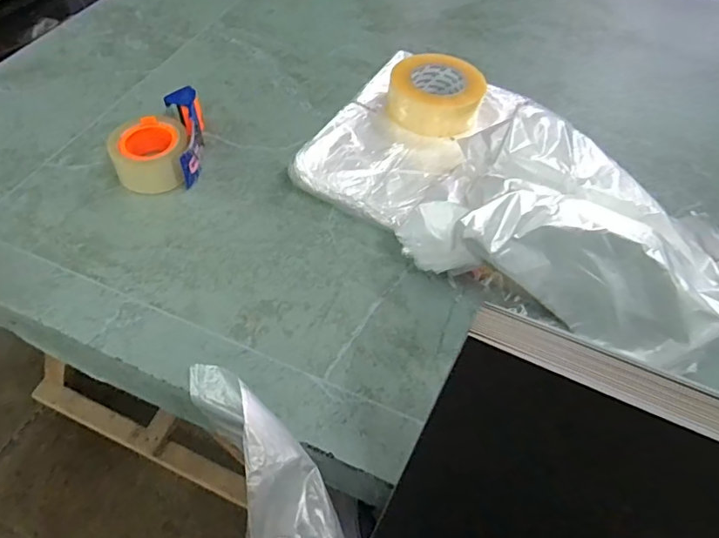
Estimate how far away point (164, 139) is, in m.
0.64
